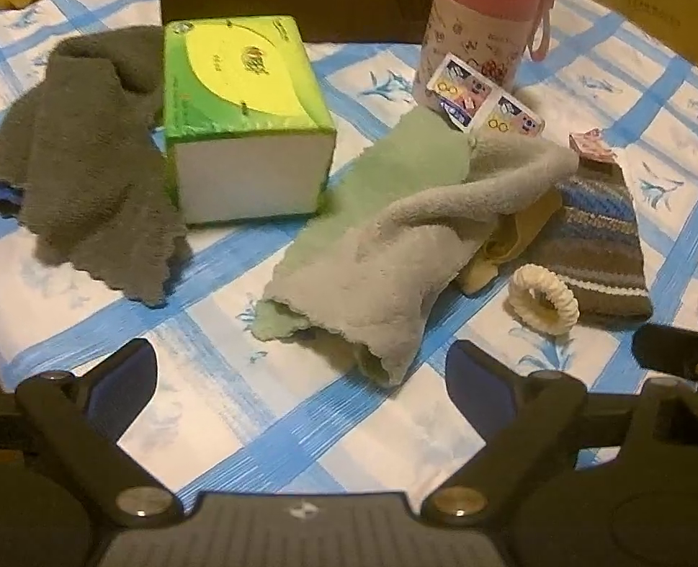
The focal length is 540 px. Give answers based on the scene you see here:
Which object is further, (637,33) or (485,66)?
(637,33)

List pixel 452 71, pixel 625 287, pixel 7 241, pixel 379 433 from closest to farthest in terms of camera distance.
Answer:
pixel 379 433, pixel 7 241, pixel 625 287, pixel 452 71

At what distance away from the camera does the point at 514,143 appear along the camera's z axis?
31.4 centimetres

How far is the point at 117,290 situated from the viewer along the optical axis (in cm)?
30.3

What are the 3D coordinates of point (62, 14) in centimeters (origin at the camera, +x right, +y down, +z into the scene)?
(-31.2, -28.8, 47.2)

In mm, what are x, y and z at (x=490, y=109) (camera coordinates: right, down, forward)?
(114, -134, 399)

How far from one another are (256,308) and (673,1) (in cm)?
69.0

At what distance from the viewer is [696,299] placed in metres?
0.361

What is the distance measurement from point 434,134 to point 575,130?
17.2 centimetres

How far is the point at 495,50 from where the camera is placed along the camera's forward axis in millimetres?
378

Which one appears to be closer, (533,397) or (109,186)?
(533,397)

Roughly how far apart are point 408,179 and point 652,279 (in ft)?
0.682

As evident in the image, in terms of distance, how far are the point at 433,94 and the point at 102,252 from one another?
281 millimetres

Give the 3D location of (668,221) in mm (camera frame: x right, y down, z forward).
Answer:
(281, -45, 409)

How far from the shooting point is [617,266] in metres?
0.340

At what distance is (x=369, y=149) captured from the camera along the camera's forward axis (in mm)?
384

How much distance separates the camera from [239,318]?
307mm

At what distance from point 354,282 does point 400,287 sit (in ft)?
0.087

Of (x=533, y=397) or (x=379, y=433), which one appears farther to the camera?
(x=379, y=433)

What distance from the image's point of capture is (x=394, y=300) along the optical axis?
273 millimetres

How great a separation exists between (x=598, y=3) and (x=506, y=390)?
77.0cm

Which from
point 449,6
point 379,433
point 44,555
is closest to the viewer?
point 44,555

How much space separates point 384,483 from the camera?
0.870ft
